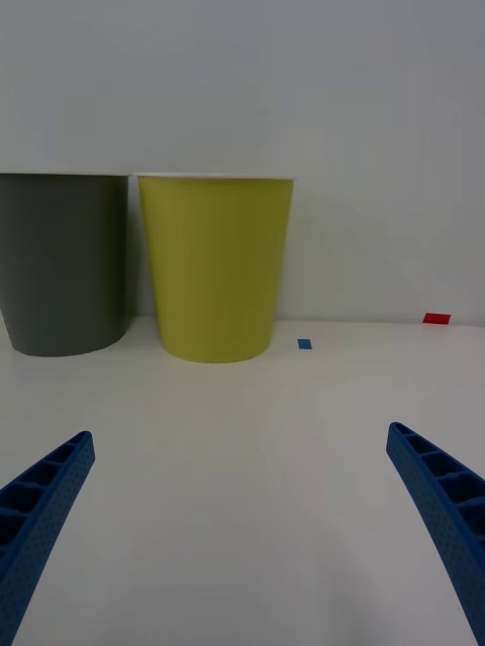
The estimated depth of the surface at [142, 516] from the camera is 27.9 centimetres.
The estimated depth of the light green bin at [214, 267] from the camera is 45.9 centimetres.
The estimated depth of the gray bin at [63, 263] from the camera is 47.3 centimetres.
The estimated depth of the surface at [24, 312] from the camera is 49.2 centimetres.
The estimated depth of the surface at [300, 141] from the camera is 58.0 centimetres.
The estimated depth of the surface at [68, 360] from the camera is 51.0 centimetres.
